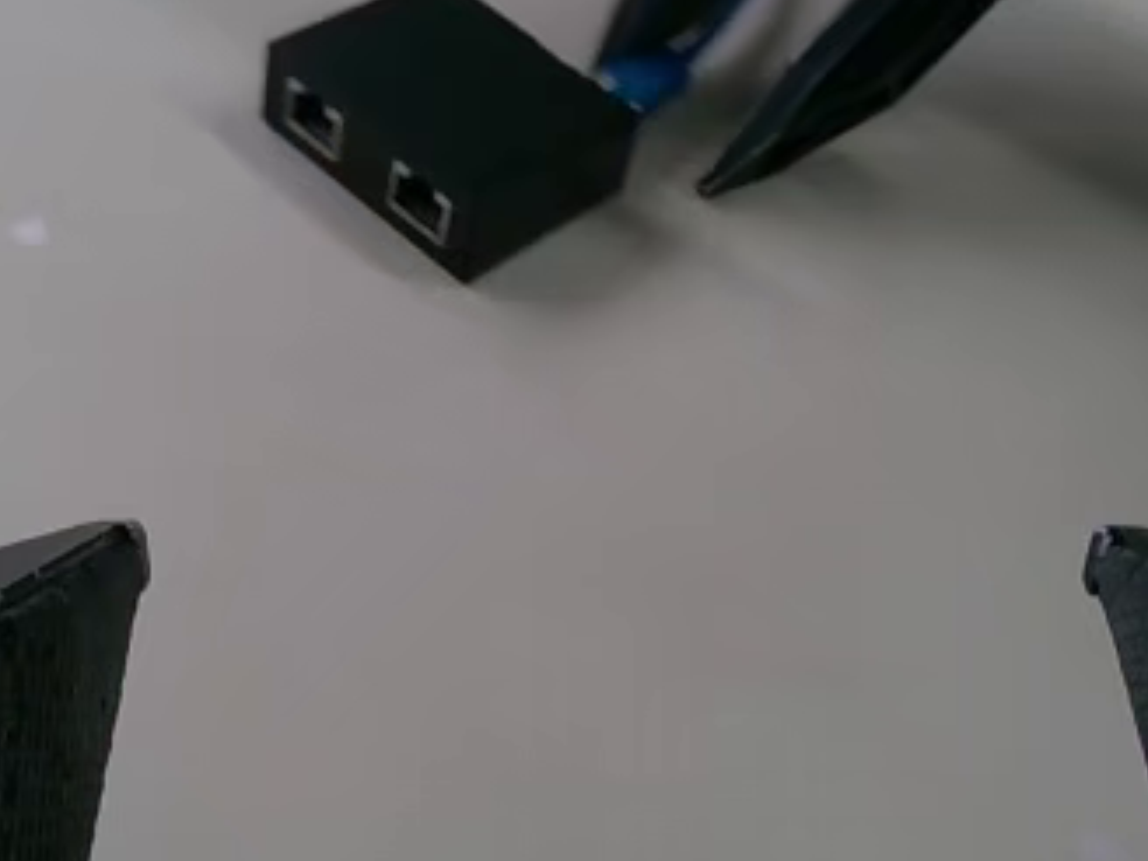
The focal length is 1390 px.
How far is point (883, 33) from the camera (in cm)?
25.6
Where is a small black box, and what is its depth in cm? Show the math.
Position in the image: (414, 99)
Edge pixels: (329, 19), (571, 216)
Size in pixels = √((571 - 329)² + (216 - 19)²) = 312 px
Actual size ≈ 5.6 cm
Distance from the camera = focal length × actual size / size in pixels = 1390 × 5.6 / 312 = 24.9 cm
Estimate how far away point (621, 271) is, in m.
0.241
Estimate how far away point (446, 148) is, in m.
0.233
